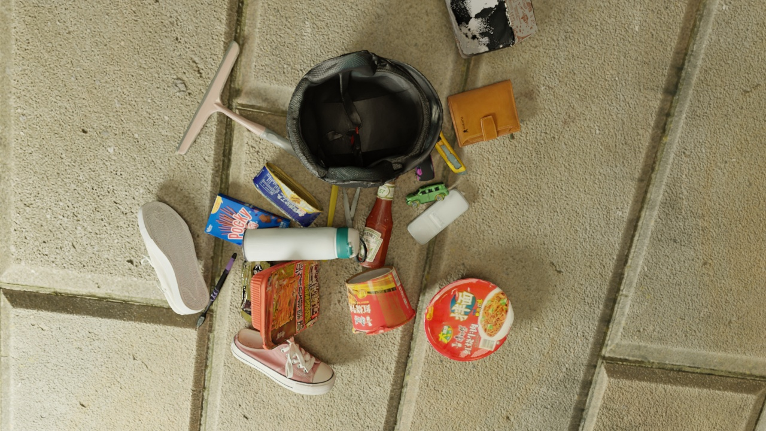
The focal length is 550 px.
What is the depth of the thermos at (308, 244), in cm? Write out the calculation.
Edge pixels: (242, 245), (360, 242)
Physical span parallel to the image plane ≈ 23.5 cm
Apparent span = √((360 - 242)² + (245 - 242)²) = 118 px
Distance = focal length × physical span / apparent span = 550 × 23.5 / 118 = 109.5 cm
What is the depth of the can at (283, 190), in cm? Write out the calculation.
Edge pixels: (260, 170), (315, 219)
Physical span parallel to the image plane ≈ 14.7 cm
Apparent span = √((315 - 260)² + (219 - 170)²) = 74 px
Distance = focal length × physical span / apparent span = 550 × 14.7 / 74 = 109.3 cm
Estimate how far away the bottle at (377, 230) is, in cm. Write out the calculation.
Edge pixels: (387, 182), (371, 269)
Physical span parallel to the image plane ≈ 18.2 cm
Apparent span = √((387 - 371)² + (269 - 182)²) = 88 px
Distance = focal length × physical span / apparent span = 550 × 18.2 / 88 = 113.8 cm
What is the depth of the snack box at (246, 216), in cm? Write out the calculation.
Edge pixels: (215, 198), (289, 226)
Physical span parallel to the image plane ≈ 16.2 cm
Apparent span = √((289 - 215)² + (226 - 198)²) = 79 px
Distance = focal length × physical span / apparent span = 550 × 16.2 / 79 = 112.8 cm
